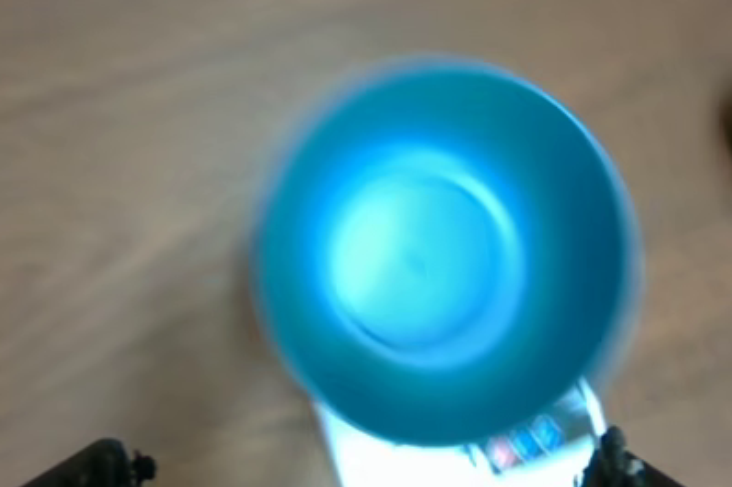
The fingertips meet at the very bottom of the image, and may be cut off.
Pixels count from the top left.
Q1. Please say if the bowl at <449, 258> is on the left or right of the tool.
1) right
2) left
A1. 1

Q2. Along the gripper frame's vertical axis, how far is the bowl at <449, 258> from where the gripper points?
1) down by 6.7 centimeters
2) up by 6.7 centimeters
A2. 1

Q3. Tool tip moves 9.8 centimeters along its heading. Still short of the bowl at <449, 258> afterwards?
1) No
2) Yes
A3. 2

